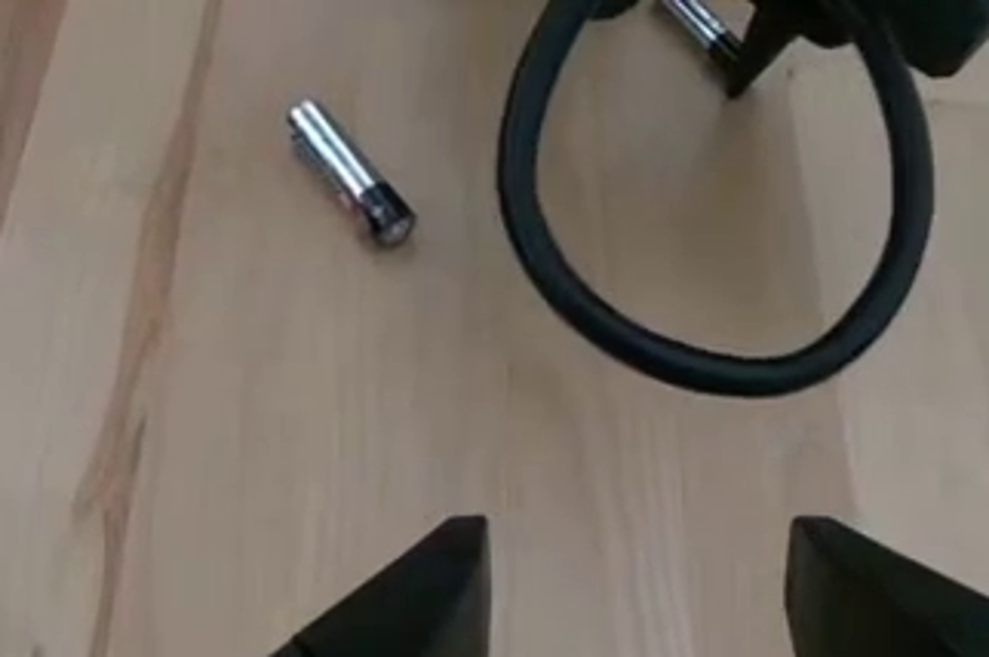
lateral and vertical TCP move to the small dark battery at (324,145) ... Left by 76 millimetres, then up by 19 millimetres
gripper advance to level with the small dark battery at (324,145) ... 198 millimetres
